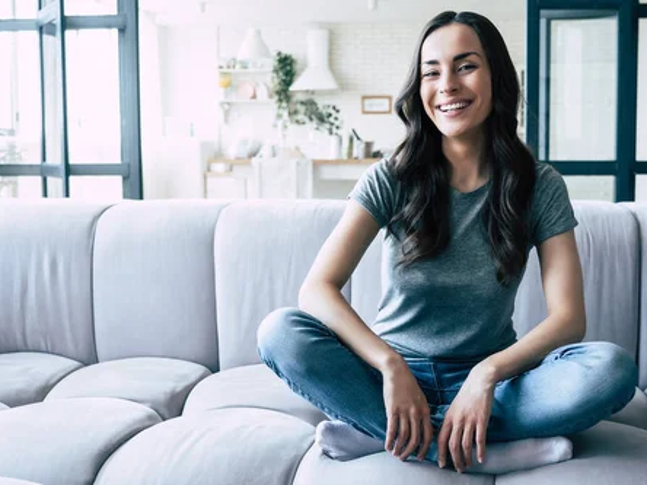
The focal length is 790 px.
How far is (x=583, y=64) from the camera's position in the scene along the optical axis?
10.5 feet

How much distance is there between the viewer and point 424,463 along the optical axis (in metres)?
1.20

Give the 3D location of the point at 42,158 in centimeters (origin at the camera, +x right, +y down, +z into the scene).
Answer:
(-137, -41, 384)

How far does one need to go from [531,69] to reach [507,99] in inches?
73.5

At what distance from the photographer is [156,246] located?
2013mm

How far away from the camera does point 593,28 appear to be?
3.14m

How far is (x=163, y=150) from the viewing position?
8.26 m

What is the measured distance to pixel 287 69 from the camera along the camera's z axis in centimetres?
886

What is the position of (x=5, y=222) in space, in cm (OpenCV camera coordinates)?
(-86, -5, 212)

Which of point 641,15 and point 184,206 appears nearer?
point 184,206

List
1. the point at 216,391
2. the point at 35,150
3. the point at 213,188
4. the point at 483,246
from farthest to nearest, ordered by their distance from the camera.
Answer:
the point at 213,188
the point at 35,150
the point at 216,391
the point at 483,246

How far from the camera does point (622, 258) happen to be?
1841 millimetres

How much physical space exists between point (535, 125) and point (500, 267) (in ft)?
6.85

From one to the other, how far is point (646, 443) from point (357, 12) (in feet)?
24.6

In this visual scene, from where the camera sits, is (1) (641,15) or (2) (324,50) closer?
(1) (641,15)

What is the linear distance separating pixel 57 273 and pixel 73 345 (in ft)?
0.64

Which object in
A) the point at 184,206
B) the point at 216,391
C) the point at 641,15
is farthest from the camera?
the point at 641,15

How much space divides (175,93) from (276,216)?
297 inches

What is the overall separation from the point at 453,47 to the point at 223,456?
816 mm

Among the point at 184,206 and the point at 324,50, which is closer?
the point at 184,206

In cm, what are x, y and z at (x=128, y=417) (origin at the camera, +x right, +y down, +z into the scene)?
(-36, 33, 147)

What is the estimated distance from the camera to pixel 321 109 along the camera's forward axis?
903cm

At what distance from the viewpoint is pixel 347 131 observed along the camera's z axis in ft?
29.8
